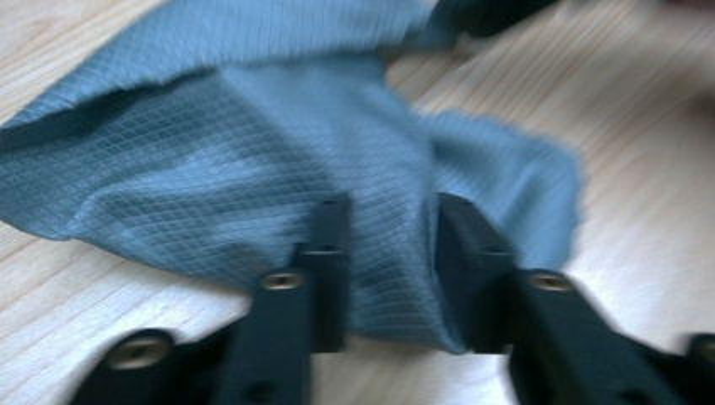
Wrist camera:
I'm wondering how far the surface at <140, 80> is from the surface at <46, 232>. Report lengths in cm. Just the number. 4.4
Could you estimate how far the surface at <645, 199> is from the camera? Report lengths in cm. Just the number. 14.2
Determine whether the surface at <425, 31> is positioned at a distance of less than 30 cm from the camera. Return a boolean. true
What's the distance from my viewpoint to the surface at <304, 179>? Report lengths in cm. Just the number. 9.2
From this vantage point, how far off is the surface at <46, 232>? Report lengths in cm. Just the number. 8.9
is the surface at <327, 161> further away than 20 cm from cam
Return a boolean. false
